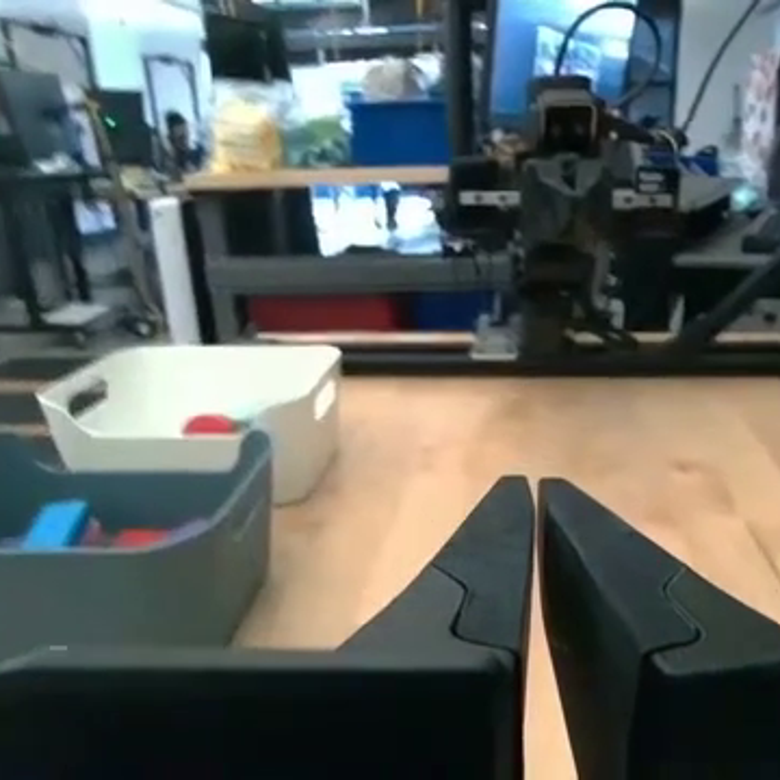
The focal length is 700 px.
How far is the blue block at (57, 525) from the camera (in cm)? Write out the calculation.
Real size: about 2.8 cm
Opposite edges: (31, 525), (85, 525)
Apparent size = 85 - 31 = 54 px
Depth = focal length * real size / apparent size = 700 * 2.8 / 54 = 36.3 cm
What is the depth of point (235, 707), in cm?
3.5
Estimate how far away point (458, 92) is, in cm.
119.5
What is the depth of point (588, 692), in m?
0.080
